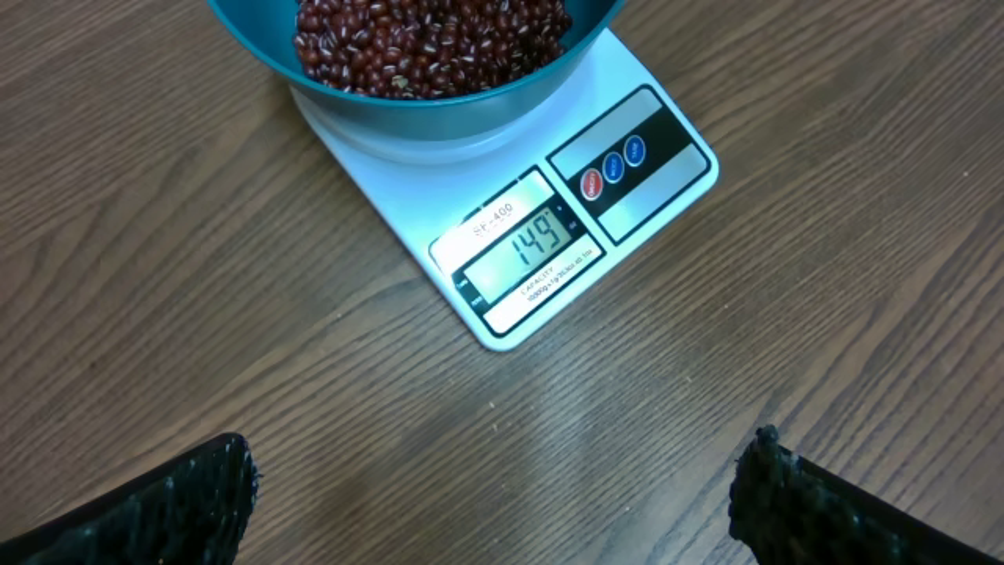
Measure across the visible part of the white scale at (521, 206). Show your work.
True span ~ 15.0 cm
Edge pixels: (393, 228), (623, 47)
Span in pixels = sqrt((623 - 393)**2 + (228 - 47)**2) = 293 px
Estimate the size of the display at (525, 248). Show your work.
True span ~ 5.1 cm
Edge pixels: (475, 286), (559, 223)
Span in pixels = sqrt((559 - 475)**2 + (286 - 223)**2) = 105 px
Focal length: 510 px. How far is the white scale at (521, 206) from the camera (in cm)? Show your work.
Distance = focal length * true span / span in pixels = 510 * 15.0 / 293 = 26.1 cm
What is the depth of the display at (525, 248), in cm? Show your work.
Distance = focal length * true span / span in pixels = 510 * 5.1 / 105 = 24.8 cm
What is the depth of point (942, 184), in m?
0.28
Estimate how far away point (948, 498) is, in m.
0.24
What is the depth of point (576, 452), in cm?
24.3
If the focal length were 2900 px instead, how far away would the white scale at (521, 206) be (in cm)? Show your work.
Distance = focal length * true span / span in pixels = 2900 * 15.0 / 293 = 148.5 cm
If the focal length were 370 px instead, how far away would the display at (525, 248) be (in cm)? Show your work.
Distance = focal length * true span / span in pixels = 370 * 5.1 / 105 = 18.0 cm
